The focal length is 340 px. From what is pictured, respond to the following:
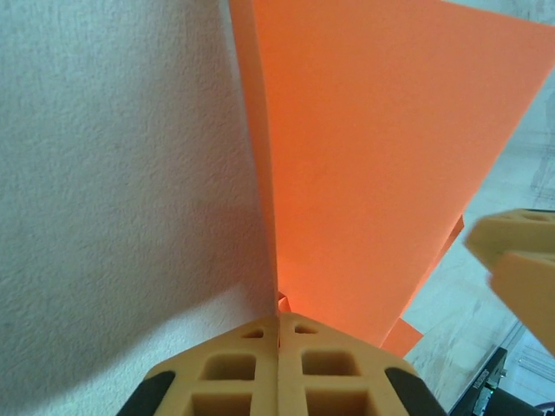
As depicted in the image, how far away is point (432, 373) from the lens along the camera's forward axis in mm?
287

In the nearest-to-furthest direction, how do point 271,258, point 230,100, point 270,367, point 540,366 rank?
point 270,367, point 230,100, point 271,258, point 540,366

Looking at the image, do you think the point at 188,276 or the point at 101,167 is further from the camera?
the point at 188,276

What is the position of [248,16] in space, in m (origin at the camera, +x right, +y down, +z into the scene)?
(-0.007, -0.050, 0.088)

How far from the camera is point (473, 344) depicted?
0.371 meters

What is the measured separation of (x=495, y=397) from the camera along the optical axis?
41.0cm

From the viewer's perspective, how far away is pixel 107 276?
0.081m

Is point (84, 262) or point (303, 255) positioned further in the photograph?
point (303, 255)

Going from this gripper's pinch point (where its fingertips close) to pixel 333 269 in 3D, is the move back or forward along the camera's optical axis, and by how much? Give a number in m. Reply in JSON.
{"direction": "forward", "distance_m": 0.019}

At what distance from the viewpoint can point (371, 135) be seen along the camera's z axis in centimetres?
9.8

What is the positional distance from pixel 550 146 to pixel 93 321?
493mm

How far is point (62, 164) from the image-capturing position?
7.0 cm

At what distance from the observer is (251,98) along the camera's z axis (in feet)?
0.311

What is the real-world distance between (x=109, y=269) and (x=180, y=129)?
0.038 m

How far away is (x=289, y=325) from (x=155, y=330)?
0.128ft

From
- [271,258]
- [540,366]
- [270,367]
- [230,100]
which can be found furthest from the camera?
[540,366]

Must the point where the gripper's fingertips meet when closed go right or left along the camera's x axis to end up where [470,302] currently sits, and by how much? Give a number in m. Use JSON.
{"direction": "right", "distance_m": 0.184}

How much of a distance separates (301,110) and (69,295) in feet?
0.244

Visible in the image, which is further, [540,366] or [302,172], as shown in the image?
[540,366]

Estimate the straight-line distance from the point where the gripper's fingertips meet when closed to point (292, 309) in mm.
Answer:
31

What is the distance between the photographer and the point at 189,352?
71mm

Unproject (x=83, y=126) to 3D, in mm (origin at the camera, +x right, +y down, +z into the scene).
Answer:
(-40, -17, 71)

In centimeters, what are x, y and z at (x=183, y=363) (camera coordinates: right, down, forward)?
(-1.8, 3.1, 6.7)

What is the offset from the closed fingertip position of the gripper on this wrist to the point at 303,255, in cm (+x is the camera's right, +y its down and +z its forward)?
(0.9, -1.8, 1.7)

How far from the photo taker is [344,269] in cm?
11.3

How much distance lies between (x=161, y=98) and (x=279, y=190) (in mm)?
42

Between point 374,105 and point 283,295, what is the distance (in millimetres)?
68
